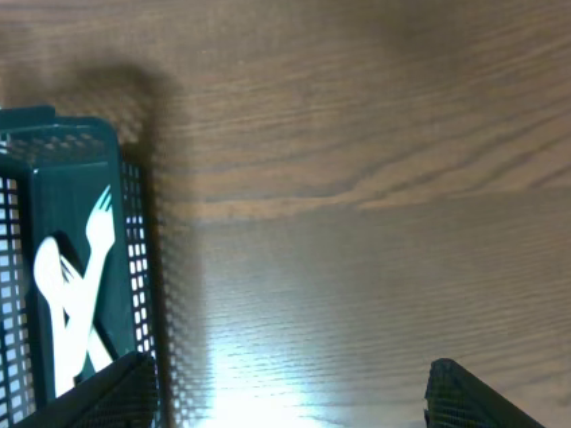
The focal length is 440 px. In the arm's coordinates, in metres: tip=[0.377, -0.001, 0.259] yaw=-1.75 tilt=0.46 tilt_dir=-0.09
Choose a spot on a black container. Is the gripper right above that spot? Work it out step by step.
Black container: at (30, 164)
Going straight down, the gripper lands at: (304, 280)
Offset right in the image ≈ -0.226 m
Offset up in the image ≈ 0.094 m
Image right, in the arm's axes = (cos(yaw), sin(yaw)) = (cos(-1.75), sin(-1.75)) = (-0.178, -0.984)
Image up, in the arm's axes = (-sin(yaw), cos(yaw)) = (0.984, -0.178)
Move = offset right × image right + offset up × image up = -0.226 × (-0.178, -0.984) + 0.094 × (0.984, -0.178) = (0.133, 0.206) m
Goal = tip + move = (0.377, -0.001) + (0.133, 0.206) = (0.510, 0.205) m
Length of the move = √(0.133² + 0.206²) = 0.245 m
Lined up (within 0.02 m)? 0.245 ≥ 0.02, so no
